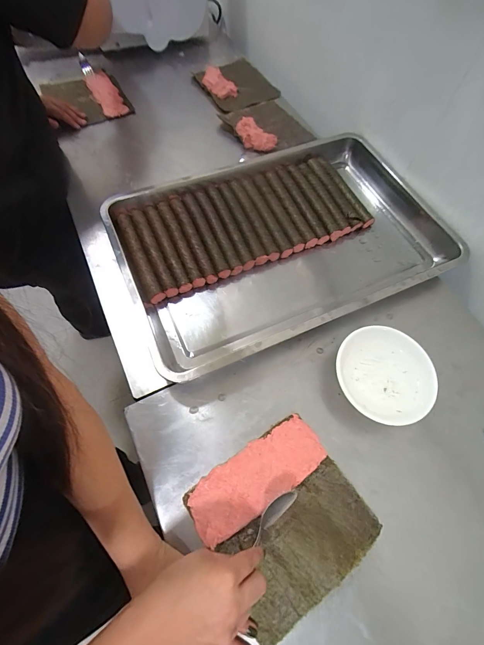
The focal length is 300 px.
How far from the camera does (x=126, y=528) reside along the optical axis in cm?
32.9

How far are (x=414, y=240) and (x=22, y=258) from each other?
2.321 ft

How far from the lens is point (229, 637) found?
0.840 ft

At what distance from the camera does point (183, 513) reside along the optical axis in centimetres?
39.2

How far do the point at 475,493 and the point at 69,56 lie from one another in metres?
1.28

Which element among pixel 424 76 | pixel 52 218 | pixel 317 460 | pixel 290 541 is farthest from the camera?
pixel 52 218

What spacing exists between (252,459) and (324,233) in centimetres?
42.0

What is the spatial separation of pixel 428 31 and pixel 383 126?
340 millimetres

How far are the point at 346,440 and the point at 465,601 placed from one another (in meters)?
0.21

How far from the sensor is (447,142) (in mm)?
684

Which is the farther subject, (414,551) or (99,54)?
(99,54)

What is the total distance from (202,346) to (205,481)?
19.8 cm

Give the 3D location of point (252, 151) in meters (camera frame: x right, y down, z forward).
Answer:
(0.024, -0.388, 0.683)

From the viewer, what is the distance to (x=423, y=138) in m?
0.68

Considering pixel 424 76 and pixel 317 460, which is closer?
pixel 317 460

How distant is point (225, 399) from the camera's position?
0.46 metres

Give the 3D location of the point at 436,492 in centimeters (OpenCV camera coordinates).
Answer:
(26.8, 23.5, 41.4)

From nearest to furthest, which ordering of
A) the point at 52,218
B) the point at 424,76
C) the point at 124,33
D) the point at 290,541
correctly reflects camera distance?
the point at 290,541, the point at 424,76, the point at 52,218, the point at 124,33

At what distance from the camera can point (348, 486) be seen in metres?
0.41

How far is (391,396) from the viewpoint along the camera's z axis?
45.5 cm

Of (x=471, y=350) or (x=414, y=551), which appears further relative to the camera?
(x=471, y=350)

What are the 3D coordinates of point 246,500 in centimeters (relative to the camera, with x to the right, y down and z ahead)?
(0.6, 23.2, 39.2)

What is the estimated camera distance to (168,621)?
0.26 m
